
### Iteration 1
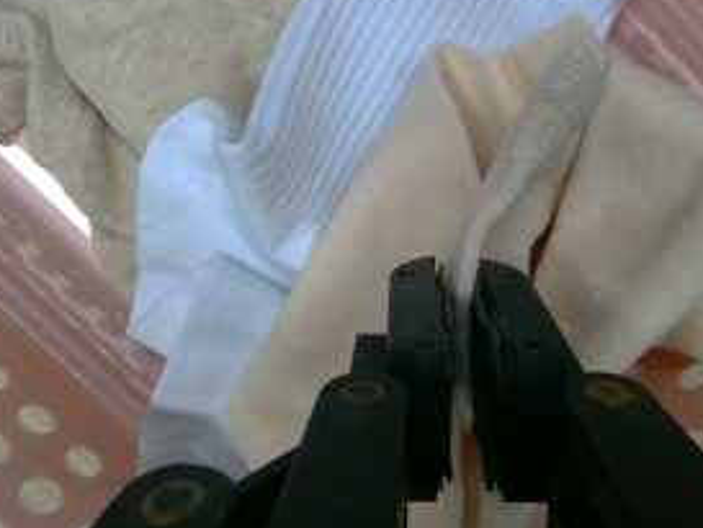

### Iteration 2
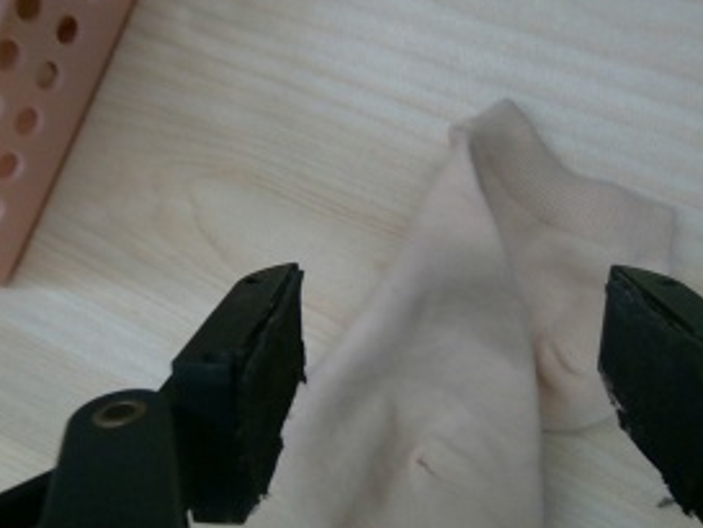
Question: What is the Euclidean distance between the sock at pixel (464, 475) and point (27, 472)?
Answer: 148 mm

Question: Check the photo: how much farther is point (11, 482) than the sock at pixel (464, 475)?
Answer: 33 mm

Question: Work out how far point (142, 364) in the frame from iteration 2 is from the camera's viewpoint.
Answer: 192 mm

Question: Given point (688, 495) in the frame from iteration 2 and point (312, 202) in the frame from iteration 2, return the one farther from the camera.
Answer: point (312, 202) in the frame from iteration 2

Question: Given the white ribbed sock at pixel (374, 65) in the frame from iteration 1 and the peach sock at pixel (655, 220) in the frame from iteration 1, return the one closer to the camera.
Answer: the peach sock

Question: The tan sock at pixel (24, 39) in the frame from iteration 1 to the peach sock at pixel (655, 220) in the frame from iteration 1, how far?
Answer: 142 mm

